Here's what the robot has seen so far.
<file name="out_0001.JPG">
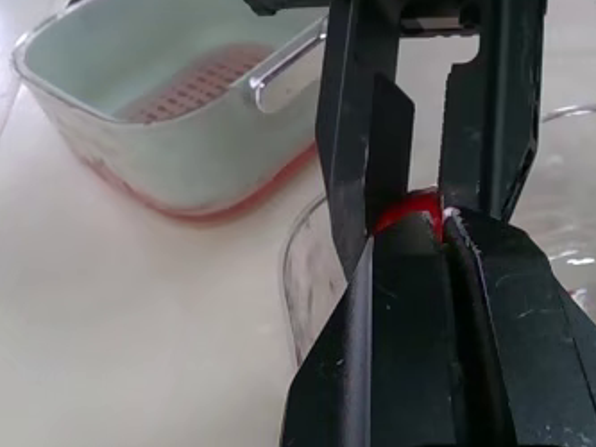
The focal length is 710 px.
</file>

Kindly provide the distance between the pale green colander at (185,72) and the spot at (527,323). 39.6 centimeters
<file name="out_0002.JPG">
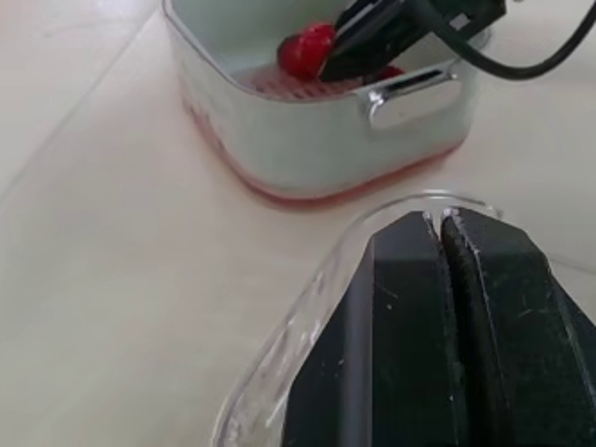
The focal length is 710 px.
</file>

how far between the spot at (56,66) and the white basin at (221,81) 19.7 centimeters
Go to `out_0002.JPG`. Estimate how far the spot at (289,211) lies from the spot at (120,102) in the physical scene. 14.6 centimeters
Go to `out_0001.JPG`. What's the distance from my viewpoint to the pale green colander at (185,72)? 43.7 centimeters
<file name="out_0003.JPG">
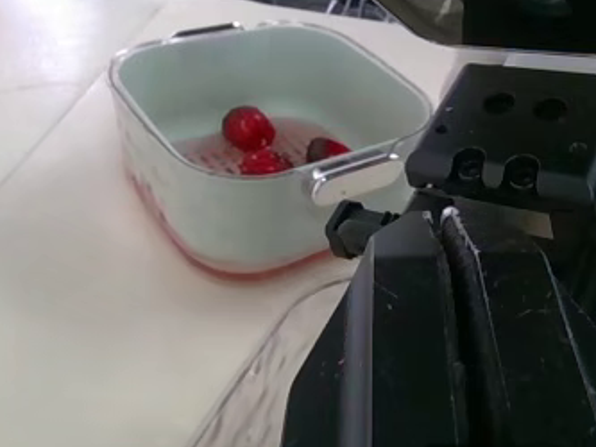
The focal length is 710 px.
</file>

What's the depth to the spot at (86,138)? 46.2 centimeters
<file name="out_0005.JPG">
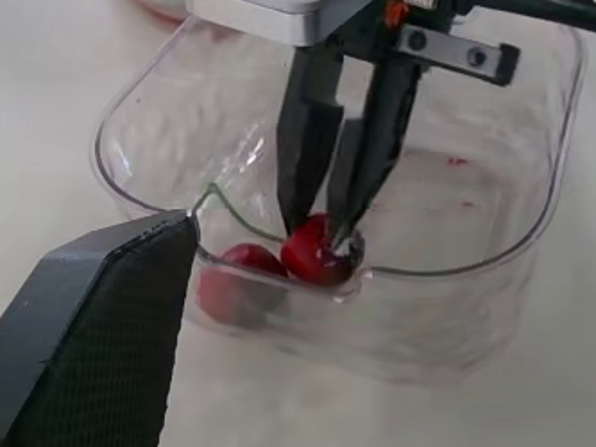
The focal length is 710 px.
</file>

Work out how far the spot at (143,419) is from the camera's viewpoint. 8.1 centimeters
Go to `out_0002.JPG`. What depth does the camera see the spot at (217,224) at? 35.6 centimeters
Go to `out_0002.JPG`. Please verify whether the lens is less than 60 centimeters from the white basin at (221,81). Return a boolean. True
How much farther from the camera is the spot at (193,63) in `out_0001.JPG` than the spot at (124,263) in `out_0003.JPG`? 6.7 centimeters
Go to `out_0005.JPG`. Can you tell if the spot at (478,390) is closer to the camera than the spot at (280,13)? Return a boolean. False
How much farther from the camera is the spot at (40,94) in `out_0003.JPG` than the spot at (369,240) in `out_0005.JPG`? 22.1 centimeters
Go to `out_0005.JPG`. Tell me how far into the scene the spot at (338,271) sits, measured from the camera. 25.0 centimeters
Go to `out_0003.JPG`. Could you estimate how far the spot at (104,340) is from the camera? 33.6 centimeters
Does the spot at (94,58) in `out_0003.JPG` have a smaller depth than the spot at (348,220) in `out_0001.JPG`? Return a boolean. False
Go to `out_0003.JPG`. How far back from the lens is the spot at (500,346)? 6.2 centimeters
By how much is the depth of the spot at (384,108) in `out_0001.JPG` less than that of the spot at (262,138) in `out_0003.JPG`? 28.0 centimeters
